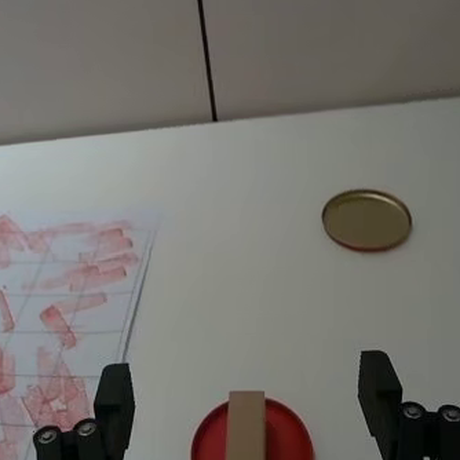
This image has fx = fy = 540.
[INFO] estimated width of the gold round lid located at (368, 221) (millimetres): 65
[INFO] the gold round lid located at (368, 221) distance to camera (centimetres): 40.6
